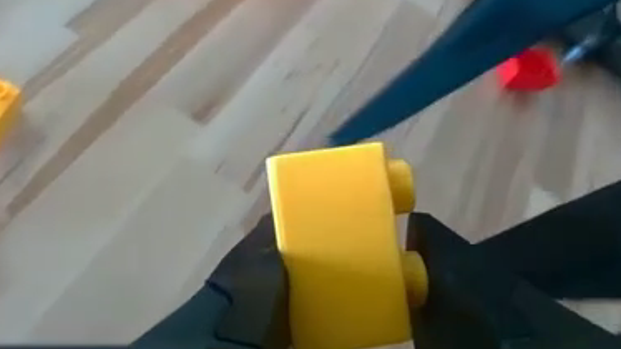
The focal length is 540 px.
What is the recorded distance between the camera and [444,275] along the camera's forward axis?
80 millimetres

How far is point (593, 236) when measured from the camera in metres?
0.135

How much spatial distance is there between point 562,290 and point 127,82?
0.927 ft

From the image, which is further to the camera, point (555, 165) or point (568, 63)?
point (568, 63)

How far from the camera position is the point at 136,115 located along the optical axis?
32.6 centimetres

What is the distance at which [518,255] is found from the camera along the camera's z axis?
0.140 meters

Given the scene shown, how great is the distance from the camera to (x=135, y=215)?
296mm

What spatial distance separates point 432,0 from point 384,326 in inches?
18.41

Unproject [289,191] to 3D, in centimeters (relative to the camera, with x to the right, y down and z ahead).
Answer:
(-0.3, 0.3, 8.4)

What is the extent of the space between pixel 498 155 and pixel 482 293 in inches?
14.72

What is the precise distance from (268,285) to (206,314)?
1.1cm

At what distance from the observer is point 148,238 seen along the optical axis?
0.959 ft

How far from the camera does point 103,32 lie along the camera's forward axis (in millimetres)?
346

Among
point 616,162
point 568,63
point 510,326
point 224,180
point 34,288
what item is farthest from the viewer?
point 568,63

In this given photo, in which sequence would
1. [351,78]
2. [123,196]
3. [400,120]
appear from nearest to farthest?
[400,120], [123,196], [351,78]

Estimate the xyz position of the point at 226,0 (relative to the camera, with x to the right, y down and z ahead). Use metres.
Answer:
(-0.064, -0.132, 0.401)

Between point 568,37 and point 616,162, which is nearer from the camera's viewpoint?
point 616,162

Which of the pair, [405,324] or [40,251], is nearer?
[405,324]

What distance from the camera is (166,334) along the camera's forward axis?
6.2 centimetres

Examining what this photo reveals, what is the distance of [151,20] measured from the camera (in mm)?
365

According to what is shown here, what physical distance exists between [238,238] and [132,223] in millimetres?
60

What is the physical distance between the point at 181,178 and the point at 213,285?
0.823 feet

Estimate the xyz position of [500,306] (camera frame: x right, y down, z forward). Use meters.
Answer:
(0.024, 0.017, 0.071)
